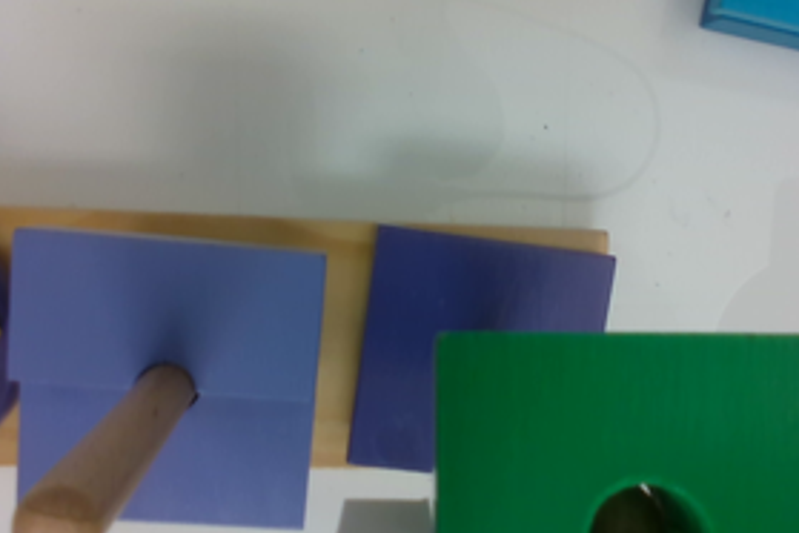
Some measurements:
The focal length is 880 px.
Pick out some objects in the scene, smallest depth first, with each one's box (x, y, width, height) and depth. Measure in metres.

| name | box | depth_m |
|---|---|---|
| blue block | [9, 229, 317, 298] | 0.220 |
| blue block | [349, 226, 267, 247] | 0.285 |

